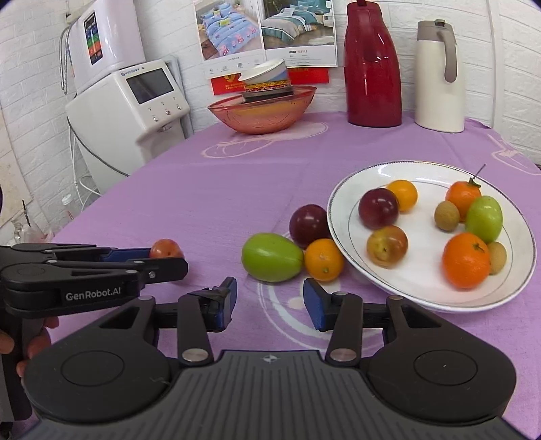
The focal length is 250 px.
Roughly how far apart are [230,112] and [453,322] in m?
0.497

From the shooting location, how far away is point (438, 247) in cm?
17.9

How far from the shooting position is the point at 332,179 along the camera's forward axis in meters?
0.317

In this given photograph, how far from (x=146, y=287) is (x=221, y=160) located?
0.298m

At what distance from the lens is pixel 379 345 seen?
0.128 meters

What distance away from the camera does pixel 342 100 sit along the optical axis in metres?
0.598

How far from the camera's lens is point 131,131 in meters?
0.609

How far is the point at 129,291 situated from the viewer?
0.120 metres

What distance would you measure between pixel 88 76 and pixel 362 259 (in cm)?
91.5

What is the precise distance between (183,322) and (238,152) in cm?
43.1

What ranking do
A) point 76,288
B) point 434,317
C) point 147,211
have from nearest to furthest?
point 434,317 → point 76,288 → point 147,211

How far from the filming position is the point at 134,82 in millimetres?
564

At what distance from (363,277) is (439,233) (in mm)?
87

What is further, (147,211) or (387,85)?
(387,85)

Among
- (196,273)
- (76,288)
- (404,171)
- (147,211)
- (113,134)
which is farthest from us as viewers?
(113,134)

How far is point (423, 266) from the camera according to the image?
0.554ft

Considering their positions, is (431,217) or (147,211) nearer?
(431,217)

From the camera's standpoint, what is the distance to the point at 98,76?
54.7 centimetres

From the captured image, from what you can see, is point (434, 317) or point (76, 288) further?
point (76, 288)

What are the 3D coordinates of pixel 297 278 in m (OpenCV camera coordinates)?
(0.021, 0.046, 0.195)

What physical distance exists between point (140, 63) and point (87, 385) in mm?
870

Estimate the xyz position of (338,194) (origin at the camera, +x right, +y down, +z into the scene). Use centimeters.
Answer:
(6.3, -2.4, 22.7)

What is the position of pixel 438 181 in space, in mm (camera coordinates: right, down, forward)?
(189, -44, 237)
